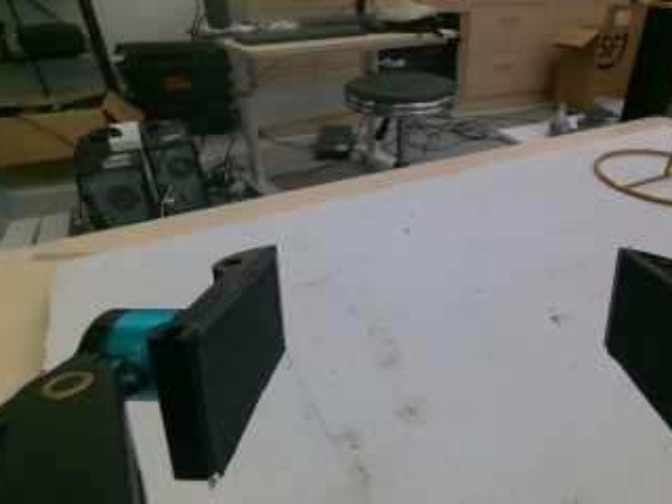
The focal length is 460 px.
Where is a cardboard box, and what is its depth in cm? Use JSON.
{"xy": [28, 131], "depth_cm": 197.5}
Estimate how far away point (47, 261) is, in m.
0.40
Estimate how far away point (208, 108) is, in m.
2.55
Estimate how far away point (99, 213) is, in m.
1.32
